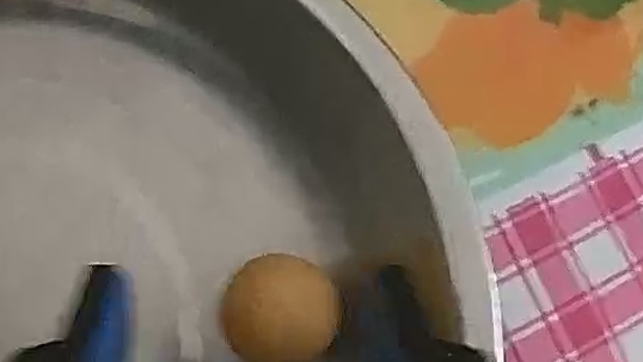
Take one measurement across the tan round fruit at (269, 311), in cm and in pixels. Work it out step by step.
Real span ≈ 2.5 cm
Endpoints: (220, 299), (337, 328)
Span in the image = sqrt((337 - 220)^2 + (328 - 299)^2) = 121 px
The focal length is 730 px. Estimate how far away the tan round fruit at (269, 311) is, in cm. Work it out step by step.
Distance from the camera = focal length * real span / span in the image = 730 * 2.5 / 121 = 15.1 cm
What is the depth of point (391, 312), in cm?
10.6
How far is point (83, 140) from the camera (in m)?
0.186
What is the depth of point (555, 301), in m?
0.161
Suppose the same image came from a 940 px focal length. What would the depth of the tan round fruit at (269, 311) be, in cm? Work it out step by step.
Distance from the camera = focal length * real span / span in the image = 940 * 2.5 / 121 = 19.4 cm
